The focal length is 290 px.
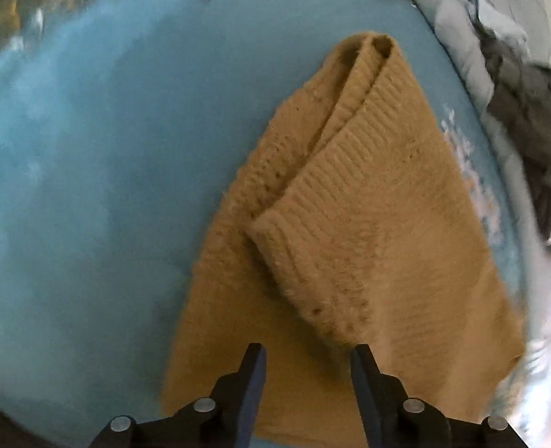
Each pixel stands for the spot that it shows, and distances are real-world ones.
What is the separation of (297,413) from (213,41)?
0.814 ft

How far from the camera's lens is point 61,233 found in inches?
4.31

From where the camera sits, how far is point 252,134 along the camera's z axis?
0.553 feet

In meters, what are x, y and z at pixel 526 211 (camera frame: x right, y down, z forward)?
(0.464, -0.050, 0.383)

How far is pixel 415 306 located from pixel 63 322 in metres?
0.226

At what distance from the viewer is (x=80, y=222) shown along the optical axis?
0.378 ft

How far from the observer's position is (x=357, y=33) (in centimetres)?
24.4

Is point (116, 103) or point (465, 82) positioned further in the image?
point (465, 82)

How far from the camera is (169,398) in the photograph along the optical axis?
4.76 inches

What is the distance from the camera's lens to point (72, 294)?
10.8 cm

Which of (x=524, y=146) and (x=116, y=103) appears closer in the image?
(x=116, y=103)

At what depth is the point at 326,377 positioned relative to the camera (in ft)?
0.505

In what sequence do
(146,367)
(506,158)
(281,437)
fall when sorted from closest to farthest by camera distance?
(146,367) → (281,437) → (506,158)

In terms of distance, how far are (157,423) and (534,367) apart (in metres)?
0.890

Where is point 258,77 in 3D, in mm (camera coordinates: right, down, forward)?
(-14, -100, 176)

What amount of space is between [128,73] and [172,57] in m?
0.029

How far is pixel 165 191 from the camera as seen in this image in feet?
0.455

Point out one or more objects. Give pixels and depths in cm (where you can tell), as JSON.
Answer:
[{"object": "blue floral bedspread", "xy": [68, 190], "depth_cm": 11.3}, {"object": "grey floral quilt", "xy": [464, 8]}, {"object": "mustard knit sweater", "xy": [361, 236]}]
